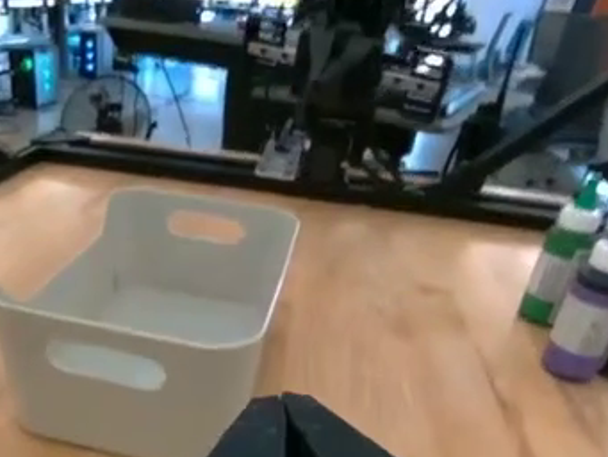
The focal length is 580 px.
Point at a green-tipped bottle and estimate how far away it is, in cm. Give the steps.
Pixel: (571, 236)
Edges: (526, 320), (600, 183)
Span in the image = sqrt((600 - 526)^2 + (320 - 183)^2) = 156 px
True span: about 11.9 cm
Distance from the camera = focal length * true span / span in the image = 580 * 11.9 / 156 = 44.2 cm
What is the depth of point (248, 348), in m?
0.272
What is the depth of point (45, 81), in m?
4.099
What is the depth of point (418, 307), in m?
0.492
